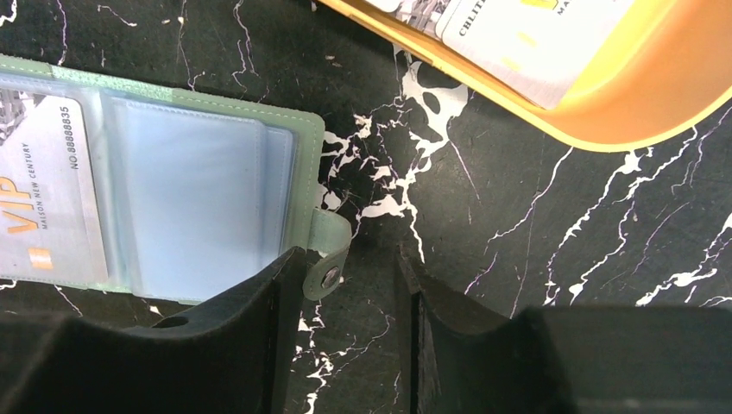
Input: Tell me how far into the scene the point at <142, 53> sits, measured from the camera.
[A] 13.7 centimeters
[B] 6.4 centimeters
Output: [A] 13.7 centimeters
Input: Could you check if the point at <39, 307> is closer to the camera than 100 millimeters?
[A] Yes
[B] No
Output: [B] No
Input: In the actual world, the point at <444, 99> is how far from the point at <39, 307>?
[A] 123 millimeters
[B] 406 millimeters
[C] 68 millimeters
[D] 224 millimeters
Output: [D] 224 millimeters
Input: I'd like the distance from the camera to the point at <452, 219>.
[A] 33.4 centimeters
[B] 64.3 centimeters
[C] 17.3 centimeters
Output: [C] 17.3 centimeters
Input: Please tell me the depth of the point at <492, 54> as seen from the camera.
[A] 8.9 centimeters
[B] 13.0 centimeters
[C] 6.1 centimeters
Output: [B] 13.0 centimeters
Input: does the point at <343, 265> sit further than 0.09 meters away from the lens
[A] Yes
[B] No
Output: [A] Yes
